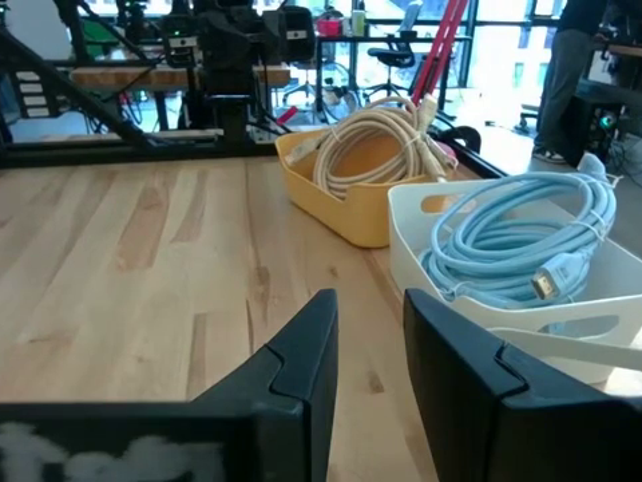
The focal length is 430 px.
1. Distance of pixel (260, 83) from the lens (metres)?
0.720
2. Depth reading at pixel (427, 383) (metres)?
0.094
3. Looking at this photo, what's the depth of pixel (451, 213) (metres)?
0.376
